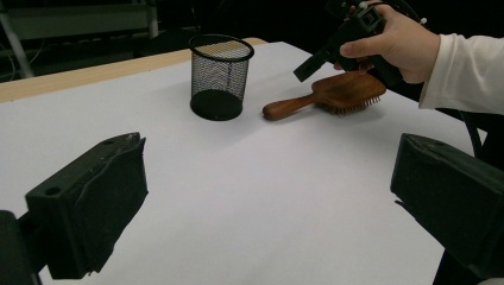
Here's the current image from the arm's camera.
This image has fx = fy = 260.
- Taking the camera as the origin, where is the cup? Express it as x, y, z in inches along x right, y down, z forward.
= -1.5, -2.4, 14.4
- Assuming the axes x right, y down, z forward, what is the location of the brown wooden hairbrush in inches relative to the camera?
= 6.3, -3.4, 17.5
